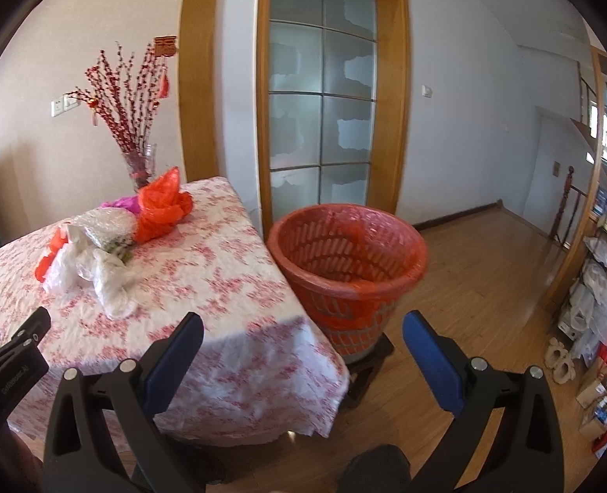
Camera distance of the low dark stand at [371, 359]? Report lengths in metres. 0.505
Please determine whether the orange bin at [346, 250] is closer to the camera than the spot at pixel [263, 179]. Yes
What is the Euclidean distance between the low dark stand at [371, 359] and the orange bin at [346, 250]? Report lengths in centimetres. 26.8
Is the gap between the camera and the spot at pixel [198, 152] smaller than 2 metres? Yes
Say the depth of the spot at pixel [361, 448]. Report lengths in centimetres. 62.6
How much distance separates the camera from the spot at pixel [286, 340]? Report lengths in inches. 10.2
